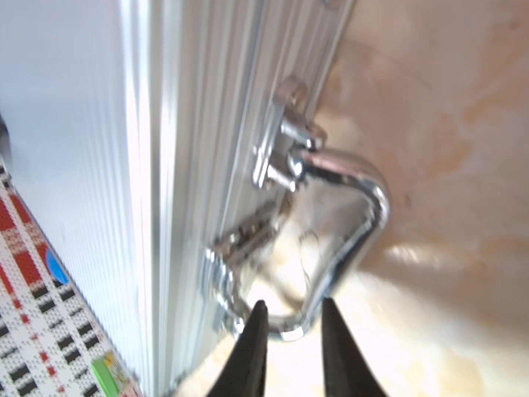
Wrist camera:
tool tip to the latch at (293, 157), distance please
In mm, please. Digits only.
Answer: 60
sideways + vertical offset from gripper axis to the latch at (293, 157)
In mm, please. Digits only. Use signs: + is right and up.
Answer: (2, 59)
